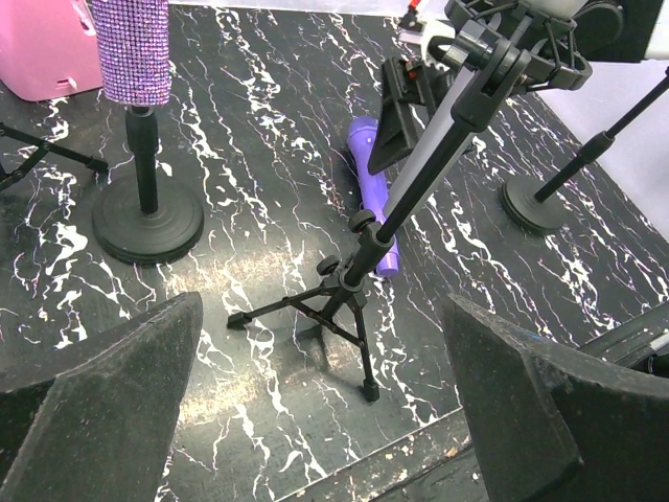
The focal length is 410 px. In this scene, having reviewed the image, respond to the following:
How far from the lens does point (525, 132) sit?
749 mm

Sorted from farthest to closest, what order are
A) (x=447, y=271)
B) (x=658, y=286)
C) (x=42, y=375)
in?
1. (x=658, y=286)
2. (x=447, y=271)
3. (x=42, y=375)

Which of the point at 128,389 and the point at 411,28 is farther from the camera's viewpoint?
the point at 411,28

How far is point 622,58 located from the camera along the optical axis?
0.322 m

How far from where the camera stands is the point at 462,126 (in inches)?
7.98

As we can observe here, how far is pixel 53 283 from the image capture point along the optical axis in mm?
374

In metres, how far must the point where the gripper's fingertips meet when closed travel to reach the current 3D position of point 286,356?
0.269

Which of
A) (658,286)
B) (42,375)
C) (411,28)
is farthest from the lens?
(658,286)

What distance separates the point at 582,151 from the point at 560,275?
172 millimetres

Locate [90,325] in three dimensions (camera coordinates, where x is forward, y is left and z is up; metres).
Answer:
(0.364, 0.212, -0.064)

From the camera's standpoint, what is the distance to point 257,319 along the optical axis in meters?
0.414

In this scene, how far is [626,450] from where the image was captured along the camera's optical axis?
2.39 inches

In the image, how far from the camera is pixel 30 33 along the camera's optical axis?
1.389ft

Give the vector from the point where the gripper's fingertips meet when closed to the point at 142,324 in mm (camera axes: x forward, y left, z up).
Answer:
(-42, 47, 0)

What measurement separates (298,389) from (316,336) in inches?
2.28

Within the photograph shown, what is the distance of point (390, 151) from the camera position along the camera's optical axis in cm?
45.3

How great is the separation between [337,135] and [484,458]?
21.04 inches

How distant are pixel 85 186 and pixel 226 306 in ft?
0.666

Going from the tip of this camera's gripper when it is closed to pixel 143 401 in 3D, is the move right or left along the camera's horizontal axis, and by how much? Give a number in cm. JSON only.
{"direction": "left", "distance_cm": 4.4}

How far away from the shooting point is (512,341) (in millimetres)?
98

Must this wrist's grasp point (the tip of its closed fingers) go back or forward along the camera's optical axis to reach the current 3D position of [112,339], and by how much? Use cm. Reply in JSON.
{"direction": "back", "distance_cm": 5.3}

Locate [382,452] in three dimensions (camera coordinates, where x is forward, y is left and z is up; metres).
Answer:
(0.384, -0.052, -0.186)

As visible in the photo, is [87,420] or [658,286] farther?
[658,286]

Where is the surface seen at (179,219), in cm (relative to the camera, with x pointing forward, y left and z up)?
(42.8, 15.5, 3.7)

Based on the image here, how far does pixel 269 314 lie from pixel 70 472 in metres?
0.348

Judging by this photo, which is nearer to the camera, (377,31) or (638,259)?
(638,259)

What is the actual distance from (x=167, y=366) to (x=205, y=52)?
607mm
